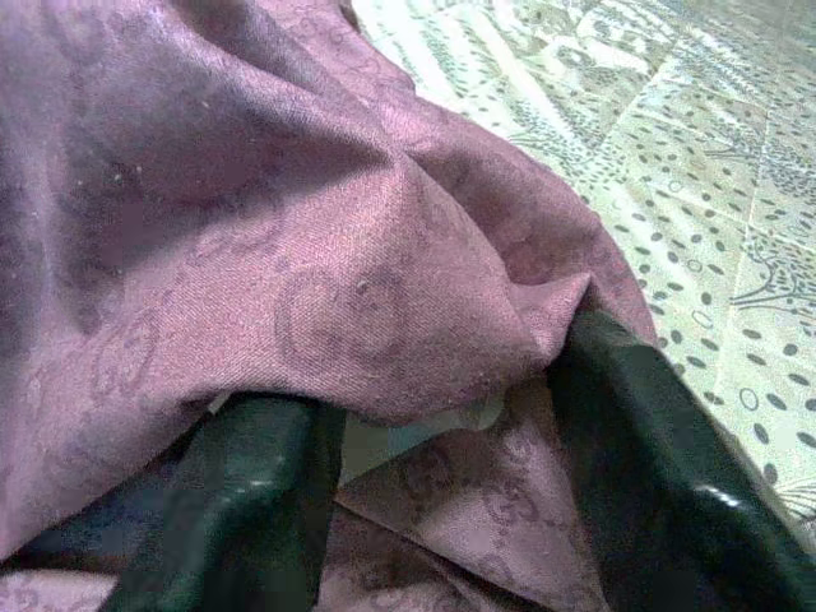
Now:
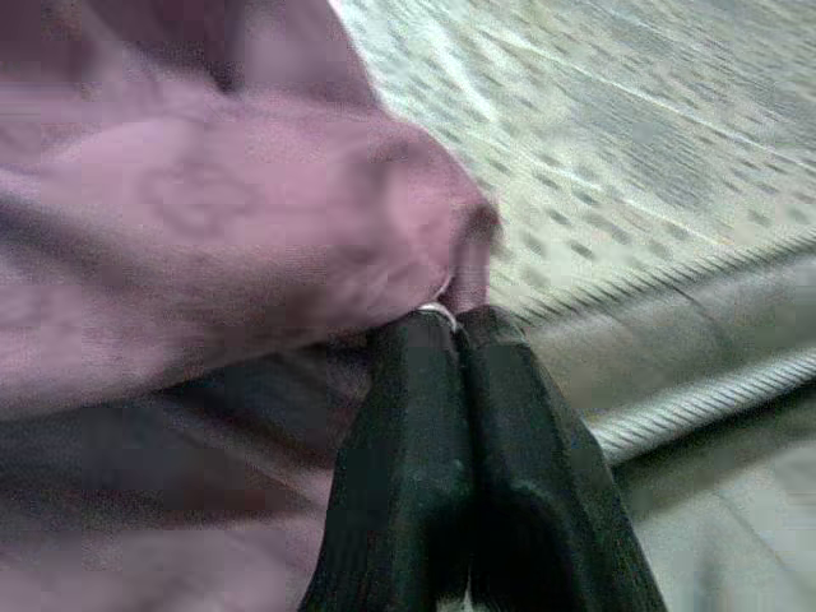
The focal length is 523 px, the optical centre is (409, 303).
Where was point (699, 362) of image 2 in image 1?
out of view
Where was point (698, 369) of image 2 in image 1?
out of view
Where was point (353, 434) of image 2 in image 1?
on the gripper
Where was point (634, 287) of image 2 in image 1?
out of view
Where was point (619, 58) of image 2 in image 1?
[794, 218]
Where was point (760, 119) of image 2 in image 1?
out of view
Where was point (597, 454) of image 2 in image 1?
on the gripper
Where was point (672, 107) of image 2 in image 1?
out of view
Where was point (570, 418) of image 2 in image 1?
on the gripper
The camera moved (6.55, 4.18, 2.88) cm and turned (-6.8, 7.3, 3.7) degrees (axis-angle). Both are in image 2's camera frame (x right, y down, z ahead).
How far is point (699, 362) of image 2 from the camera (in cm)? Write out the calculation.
Match in image 1: out of view, so can't triangulate
Depth: about 22.3 cm
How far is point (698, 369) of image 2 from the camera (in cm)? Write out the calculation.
Match in image 1: out of view, so can't triangulate
Depth: about 22.6 cm
